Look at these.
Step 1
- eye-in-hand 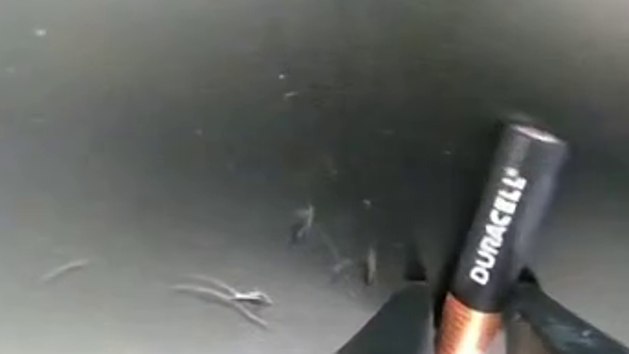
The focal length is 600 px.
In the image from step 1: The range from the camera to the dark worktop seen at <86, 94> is 9.6 cm.
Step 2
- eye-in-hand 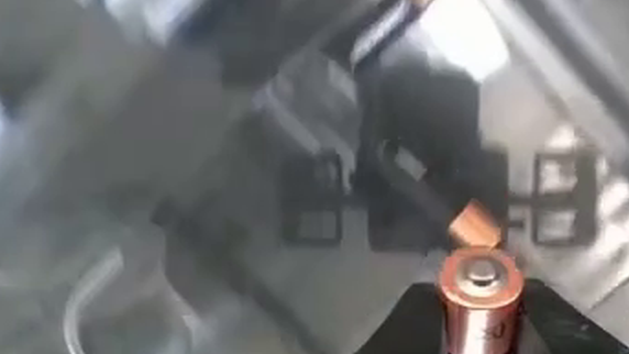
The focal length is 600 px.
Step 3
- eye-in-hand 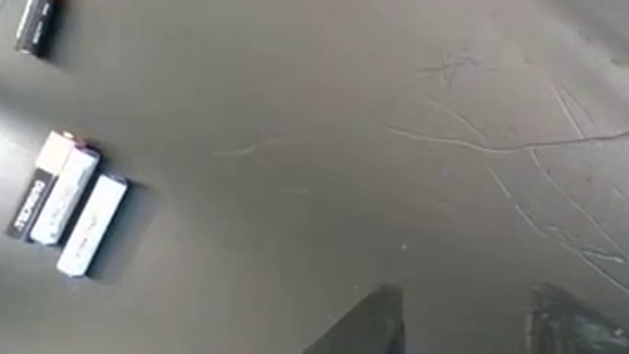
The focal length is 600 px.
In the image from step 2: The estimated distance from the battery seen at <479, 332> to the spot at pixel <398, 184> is 9.7 cm.
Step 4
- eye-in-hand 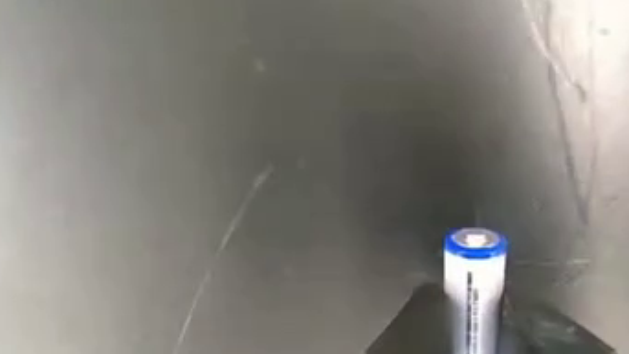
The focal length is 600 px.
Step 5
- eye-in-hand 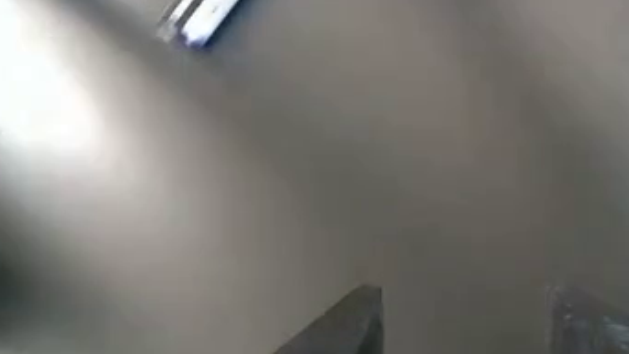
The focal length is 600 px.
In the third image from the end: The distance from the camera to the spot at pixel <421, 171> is 17.9 cm.
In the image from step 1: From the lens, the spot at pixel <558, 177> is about 9.0 cm away.
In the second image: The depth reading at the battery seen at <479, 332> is 9.0 cm.
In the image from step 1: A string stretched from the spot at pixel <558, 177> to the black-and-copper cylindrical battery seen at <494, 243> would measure 1.5 cm.
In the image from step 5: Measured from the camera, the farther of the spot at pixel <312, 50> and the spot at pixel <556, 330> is the spot at pixel <312, 50>.
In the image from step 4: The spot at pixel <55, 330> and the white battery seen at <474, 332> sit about 9.2 cm from each other.
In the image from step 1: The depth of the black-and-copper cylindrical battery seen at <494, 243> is 9.1 cm.
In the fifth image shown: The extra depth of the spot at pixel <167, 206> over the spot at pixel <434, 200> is 6.8 cm.
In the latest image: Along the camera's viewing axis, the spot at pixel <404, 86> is 18.9 cm out.
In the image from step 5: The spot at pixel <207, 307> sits 20.0 cm from the camera.
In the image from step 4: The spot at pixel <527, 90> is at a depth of 10.8 cm.
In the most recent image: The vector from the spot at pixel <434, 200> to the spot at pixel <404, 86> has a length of 4.2 cm.
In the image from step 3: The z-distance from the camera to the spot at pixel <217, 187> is 22.5 cm.
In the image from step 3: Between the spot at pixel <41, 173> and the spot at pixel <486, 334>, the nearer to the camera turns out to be the spot at pixel <486, 334>.
